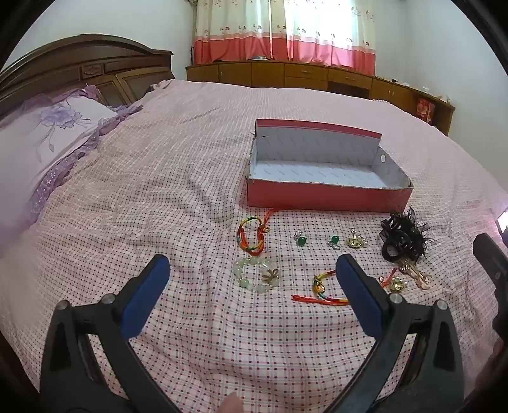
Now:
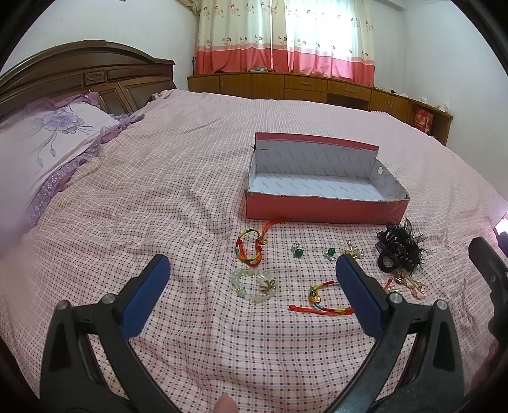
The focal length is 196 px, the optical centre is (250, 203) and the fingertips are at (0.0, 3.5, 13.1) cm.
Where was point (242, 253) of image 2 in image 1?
[243, 241]
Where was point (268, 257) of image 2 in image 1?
[270, 246]
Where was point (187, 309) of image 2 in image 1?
[188, 300]
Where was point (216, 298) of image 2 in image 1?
[218, 289]
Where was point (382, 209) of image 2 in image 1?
[385, 197]
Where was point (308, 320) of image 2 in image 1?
[312, 310]
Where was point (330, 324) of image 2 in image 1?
[334, 315]
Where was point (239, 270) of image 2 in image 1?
[241, 259]
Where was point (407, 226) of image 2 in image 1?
[411, 215]
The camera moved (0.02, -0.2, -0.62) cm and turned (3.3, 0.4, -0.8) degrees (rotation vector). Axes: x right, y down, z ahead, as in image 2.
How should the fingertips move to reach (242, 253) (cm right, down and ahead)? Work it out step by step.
In image 1: (243, 241)
Lens distortion: small
Corrected for the turn = (243, 241) rotated by (-3.3, -0.4, 0.8) degrees = (241, 253)
Parallax in x = 241 - 242 = -1 px, too small to triangulate
Depth by eye ≈ 23.0 cm
Right of the camera = (x - centre x) × depth / focal length = (242 - 250) × 23.0 / 196 = -0.9 cm
Down from the camera = (y - centre y) × depth / focal length = (253 - 203) × 23.0 / 196 = 5.9 cm
Offset = (right, down, depth) - fingertips = (-0.9, 5.9, 23.0) - (0.0, 3.5, 13.1) = (-0.9, 2.4, 9.9) cm
Between the fingers? no
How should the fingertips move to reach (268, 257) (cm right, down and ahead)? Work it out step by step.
In image 1: (270, 246)
Lens distortion: small
Corrected for the turn = (270, 246) rotated by (-3.3, -0.4, 0.8) degrees = (268, 258)
Parallax in y = 258 - 257 = 1 px, too small to triangulate
Depth by eye ≈ 22.3 cm
Right of the camera ≈ 2.1 cm
Down from the camera ≈ 6.4 cm
Offset = (right, down, depth) - fingertips = (2.1, 6.4, 22.3) - (0.0, 3.5, 13.1) = (2.1, 2.9, 9.2) cm
Between the fingers? no
